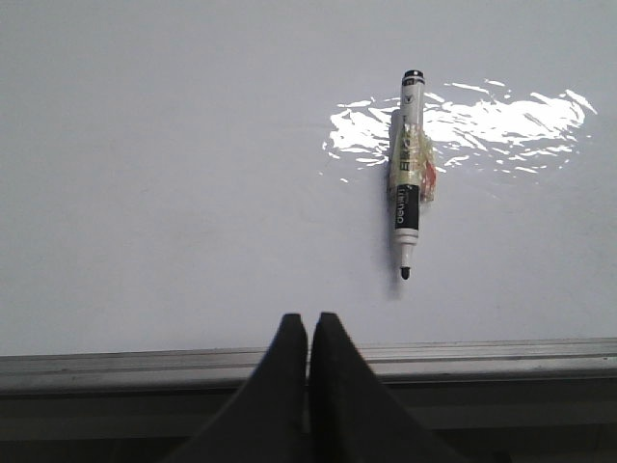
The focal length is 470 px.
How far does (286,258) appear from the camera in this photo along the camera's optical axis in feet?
0.996

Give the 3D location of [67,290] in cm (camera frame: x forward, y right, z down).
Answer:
(29.8, -15.0, 4.9)

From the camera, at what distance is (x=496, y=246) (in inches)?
12.11

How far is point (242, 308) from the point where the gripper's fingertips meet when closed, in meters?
0.184

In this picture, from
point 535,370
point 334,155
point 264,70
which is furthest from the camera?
point 264,70

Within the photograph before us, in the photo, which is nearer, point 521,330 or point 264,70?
point 521,330

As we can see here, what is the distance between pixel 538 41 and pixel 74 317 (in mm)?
372

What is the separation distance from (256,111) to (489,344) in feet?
0.707

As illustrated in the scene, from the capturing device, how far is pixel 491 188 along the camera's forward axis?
320mm

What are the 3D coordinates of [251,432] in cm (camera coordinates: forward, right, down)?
(6.7, -0.8, 3.1)

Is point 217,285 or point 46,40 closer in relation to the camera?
point 217,285

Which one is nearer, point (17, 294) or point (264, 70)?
point (17, 294)

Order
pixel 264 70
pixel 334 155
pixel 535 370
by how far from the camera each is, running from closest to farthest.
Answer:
pixel 535 370, pixel 334 155, pixel 264 70

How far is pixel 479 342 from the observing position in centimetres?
28.9

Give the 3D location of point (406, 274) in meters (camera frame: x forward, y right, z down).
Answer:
(0.285, 0.058, 0.037)

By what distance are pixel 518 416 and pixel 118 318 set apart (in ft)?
0.825

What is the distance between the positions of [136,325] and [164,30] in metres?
0.217

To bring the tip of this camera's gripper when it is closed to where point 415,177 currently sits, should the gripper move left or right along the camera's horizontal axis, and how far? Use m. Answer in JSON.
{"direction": "right", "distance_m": 0.066}

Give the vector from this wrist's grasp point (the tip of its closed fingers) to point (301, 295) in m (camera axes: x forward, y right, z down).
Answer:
(0.180, -0.005, 0.019)

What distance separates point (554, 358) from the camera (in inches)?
11.14

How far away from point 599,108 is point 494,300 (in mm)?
162

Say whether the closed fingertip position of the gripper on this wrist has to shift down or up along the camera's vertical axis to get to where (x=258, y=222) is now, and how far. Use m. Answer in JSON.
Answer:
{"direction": "up", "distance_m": 0.026}

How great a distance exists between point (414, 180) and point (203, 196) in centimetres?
13.7

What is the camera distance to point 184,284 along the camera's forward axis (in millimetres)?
298

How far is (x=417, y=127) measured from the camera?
0.996 ft

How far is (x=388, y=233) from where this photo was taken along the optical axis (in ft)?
1.014

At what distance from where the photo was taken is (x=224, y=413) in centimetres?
7.2
